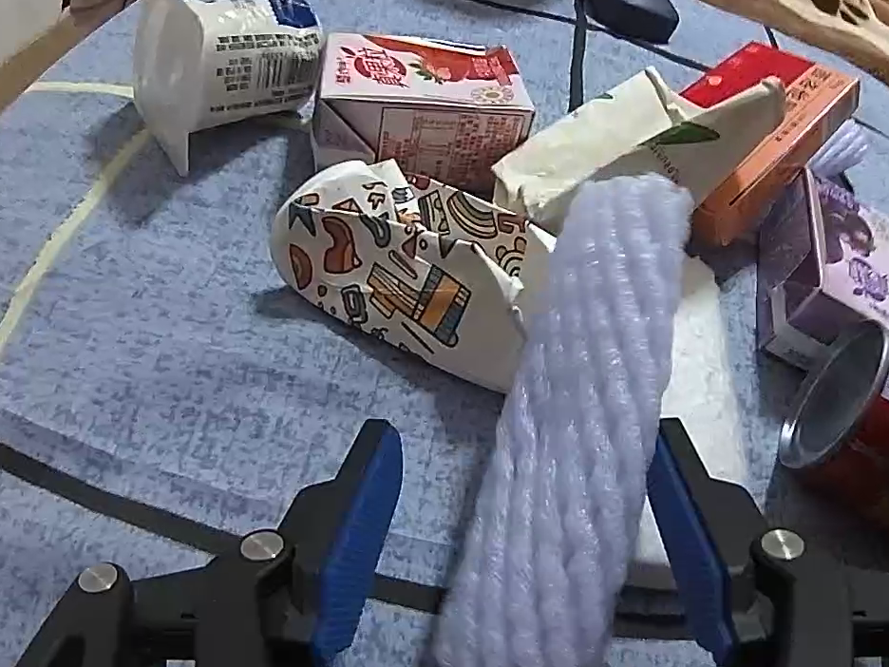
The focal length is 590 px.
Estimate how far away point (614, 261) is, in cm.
11.2
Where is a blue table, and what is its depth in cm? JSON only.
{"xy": [59, 374], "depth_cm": 11.6}
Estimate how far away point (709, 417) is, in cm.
14.1
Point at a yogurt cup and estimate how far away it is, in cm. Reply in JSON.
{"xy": [221, 60], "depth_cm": 15.8}
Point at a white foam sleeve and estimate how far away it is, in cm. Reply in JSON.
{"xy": [581, 430], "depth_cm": 9.9}
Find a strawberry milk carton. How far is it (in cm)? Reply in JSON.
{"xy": [419, 117], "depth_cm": 17.3}
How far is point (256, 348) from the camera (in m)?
0.14
